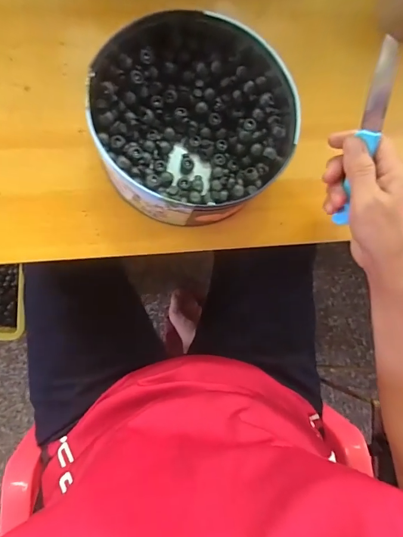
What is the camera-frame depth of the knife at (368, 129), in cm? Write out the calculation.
Edge pixels: (396, 40), (342, 225)
Real size across the line of sight ≈ 17.9 cm
Size in the image = √((396 - 342)² + (225 - 40)²) = 193 px
Focal length ≈ 360 px
Depth = focal length × real size / size in the image = 360 × 17.9 / 193 = 33.4 cm
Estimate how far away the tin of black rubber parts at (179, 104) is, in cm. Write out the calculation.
Edge pixels: (192, 10), (192, 226)
Real size across the line of sight ≈ 22.0 cm
Size in the image = 226 - 10 = 216 px
Depth = focal length × real size / size in the image = 360 × 22.0 / 216 = 36.7 cm
